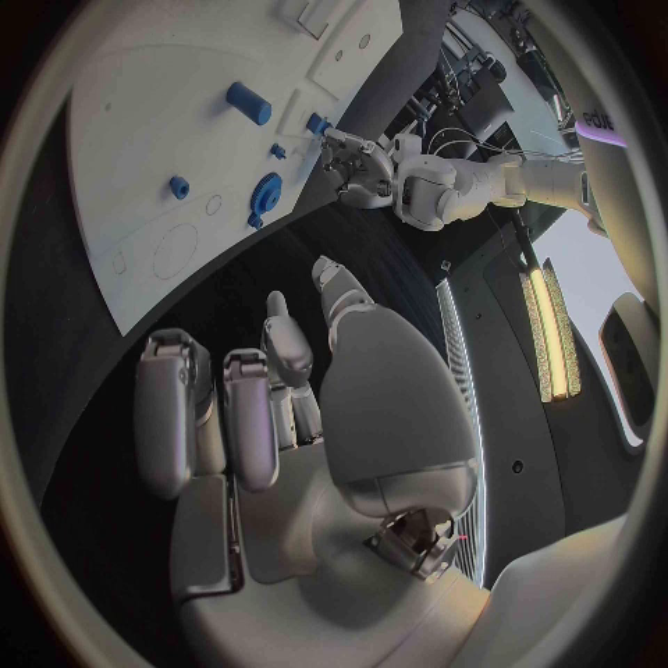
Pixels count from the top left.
* **camera-to-point (x=244, y=205) distance:** 9in
* **depth reading for point (x=234, y=148):** 6in
* **point (x=479, y=404) z-depth:** 45in
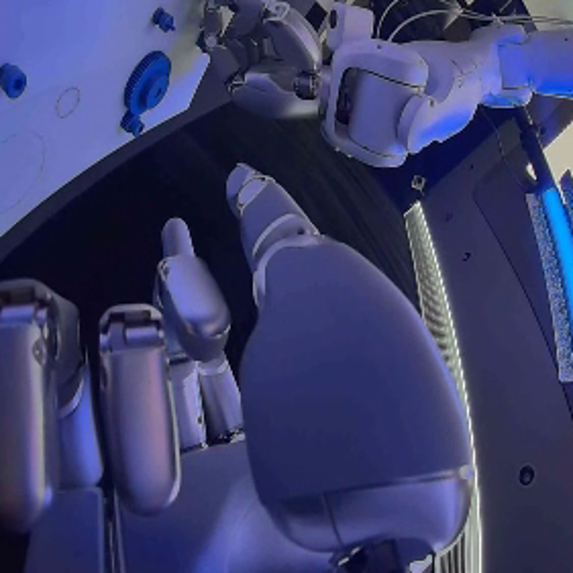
* **camera-to-point (x=86, y=21) distance:** 5in
* **depth reading for point (x=127, y=66):** 8in
* **point (x=194, y=19) z-depth:** 9in
